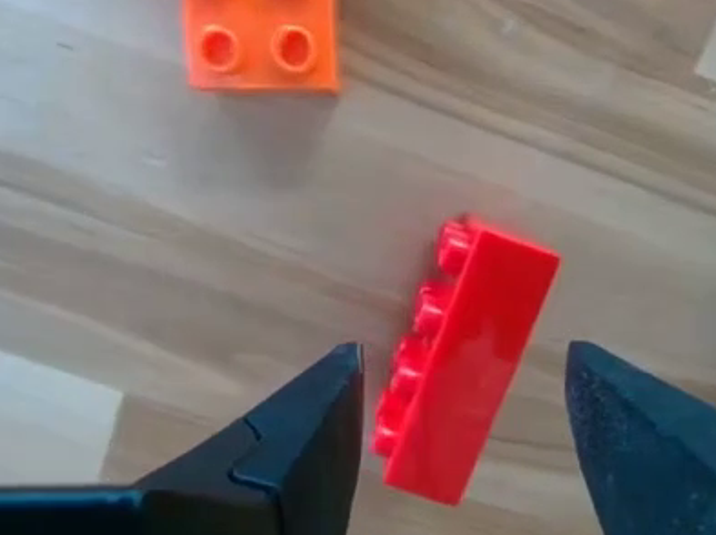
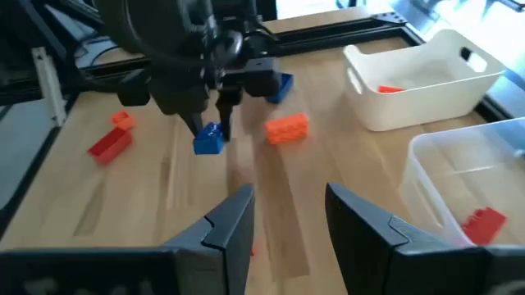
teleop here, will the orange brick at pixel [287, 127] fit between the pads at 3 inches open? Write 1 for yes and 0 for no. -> 1
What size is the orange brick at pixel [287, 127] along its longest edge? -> about 2.6 inches
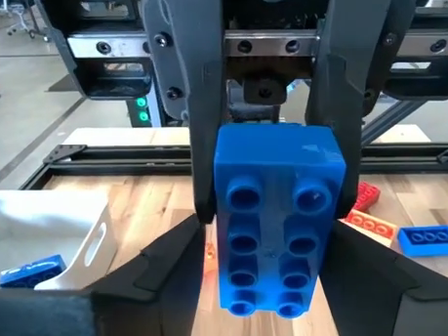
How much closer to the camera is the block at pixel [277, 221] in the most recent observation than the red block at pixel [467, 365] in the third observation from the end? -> 1.9 inches
